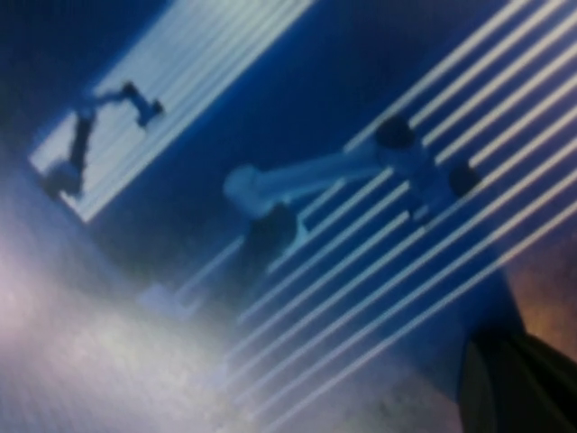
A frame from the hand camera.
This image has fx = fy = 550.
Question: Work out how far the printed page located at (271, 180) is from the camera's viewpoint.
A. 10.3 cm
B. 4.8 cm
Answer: A. 10.3 cm

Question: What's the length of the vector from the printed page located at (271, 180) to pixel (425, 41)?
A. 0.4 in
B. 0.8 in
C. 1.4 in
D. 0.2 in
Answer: C. 1.4 in

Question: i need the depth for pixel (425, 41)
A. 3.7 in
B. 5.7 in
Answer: A. 3.7 in

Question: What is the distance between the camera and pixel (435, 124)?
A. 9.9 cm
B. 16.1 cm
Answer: A. 9.9 cm

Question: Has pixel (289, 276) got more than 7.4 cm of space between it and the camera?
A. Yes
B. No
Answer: A. Yes

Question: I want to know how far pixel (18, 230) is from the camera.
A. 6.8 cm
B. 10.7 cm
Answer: B. 10.7 cm

